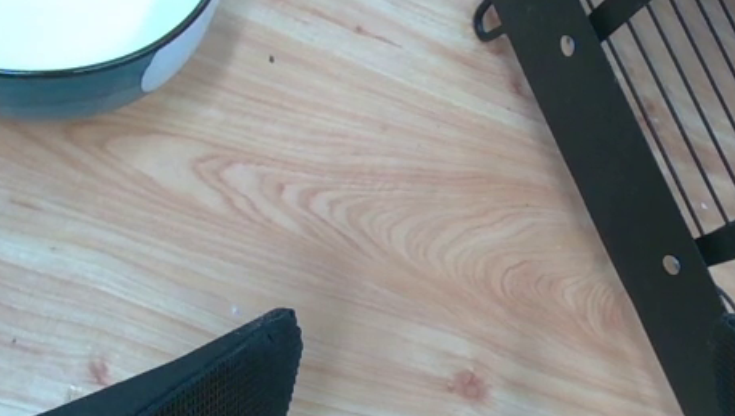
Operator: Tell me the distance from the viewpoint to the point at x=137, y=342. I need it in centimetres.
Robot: Roughly 24.9 cm
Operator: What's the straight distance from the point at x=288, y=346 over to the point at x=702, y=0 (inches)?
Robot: Roughly 13.5 in
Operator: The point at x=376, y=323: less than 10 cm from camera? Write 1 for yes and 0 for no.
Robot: 0
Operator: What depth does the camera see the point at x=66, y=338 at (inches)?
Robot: Roughly 9.6 in
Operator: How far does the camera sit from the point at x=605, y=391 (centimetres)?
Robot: Roughly 28.7 cm
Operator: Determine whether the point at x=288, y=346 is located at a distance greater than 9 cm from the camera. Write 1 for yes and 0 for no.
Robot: 1
